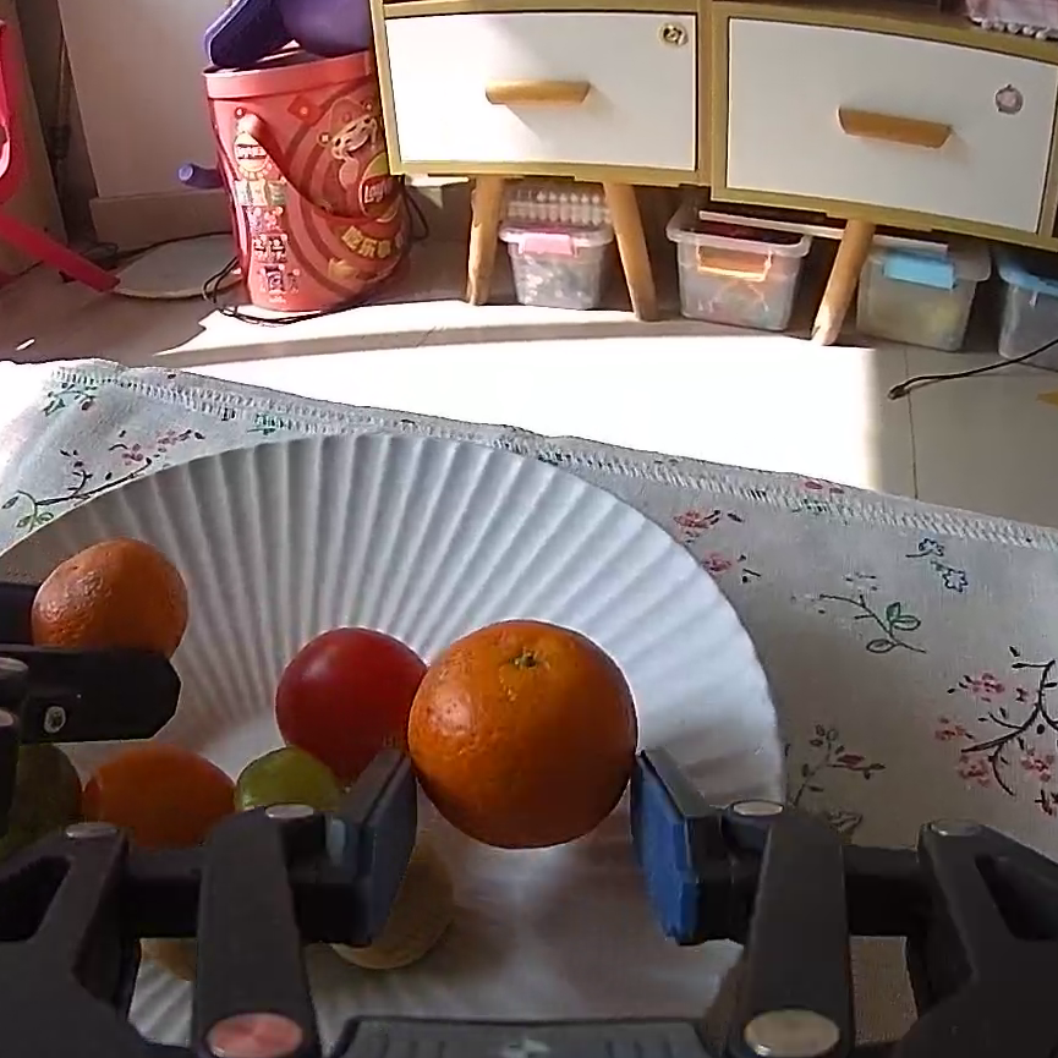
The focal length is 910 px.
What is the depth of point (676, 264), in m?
1.108
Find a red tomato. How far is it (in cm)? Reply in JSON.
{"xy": [347, 691], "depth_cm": 19.4}
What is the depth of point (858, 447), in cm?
89.7
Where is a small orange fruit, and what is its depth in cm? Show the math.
Pixel: (525, 719)
Endpoints: (409, 734), (636, 734)
Apparent size = 636 - 409 = 227 px
True size ~ 3.5 cm
Depth = focal length * true size / apparent size = 910 * 3.5 / 227 = 14.0 cm
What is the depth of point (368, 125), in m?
1.091
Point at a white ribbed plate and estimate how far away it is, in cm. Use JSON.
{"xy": [409, 537], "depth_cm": 24.3}
